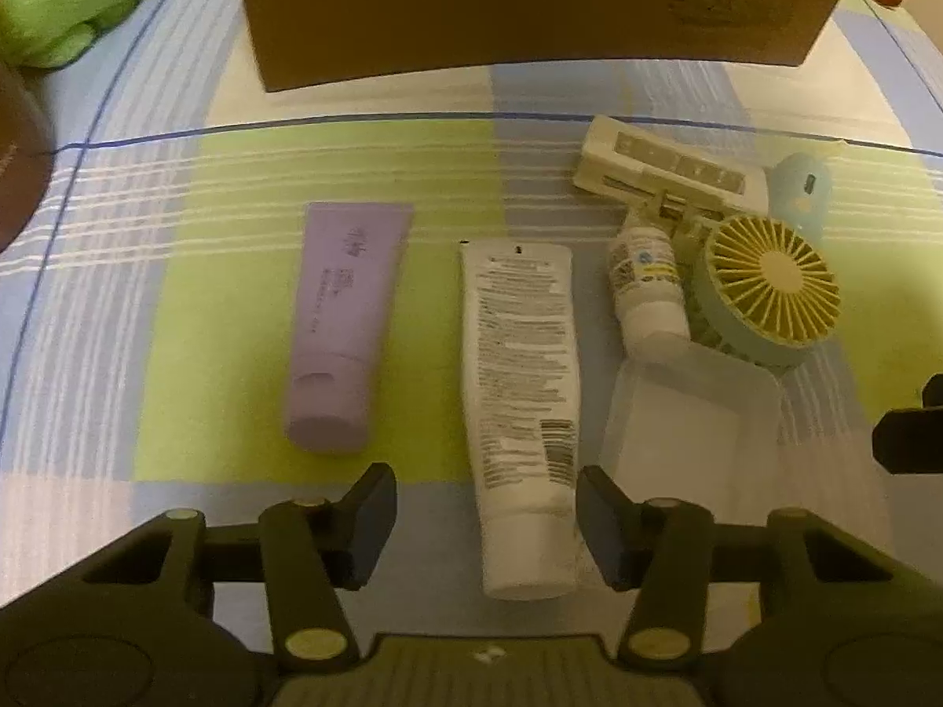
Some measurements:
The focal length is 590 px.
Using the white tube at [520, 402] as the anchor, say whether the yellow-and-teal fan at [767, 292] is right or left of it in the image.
right
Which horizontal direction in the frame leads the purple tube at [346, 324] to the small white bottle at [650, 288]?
right
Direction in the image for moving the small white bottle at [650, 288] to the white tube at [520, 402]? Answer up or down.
down
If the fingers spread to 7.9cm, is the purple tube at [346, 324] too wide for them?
No.
